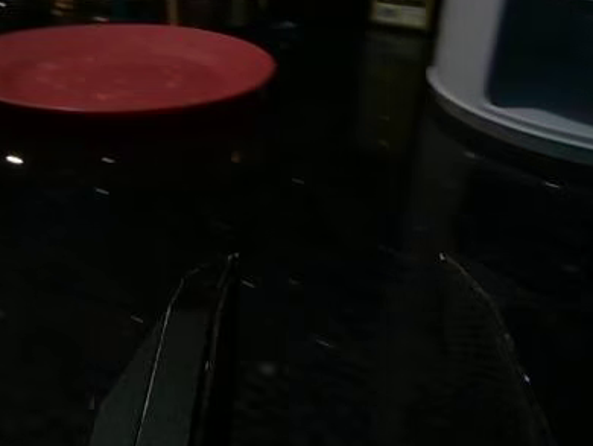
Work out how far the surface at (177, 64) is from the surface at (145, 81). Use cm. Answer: 4.8 cm
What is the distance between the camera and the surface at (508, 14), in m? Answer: Roughly 0.374 m from the viewpoint.
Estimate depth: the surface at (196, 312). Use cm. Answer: About 9.0 cm from the camera.
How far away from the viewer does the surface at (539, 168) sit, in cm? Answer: 38.1 cm.
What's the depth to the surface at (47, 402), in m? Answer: Maybe 0.192 m.
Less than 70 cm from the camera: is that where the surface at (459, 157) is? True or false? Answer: true
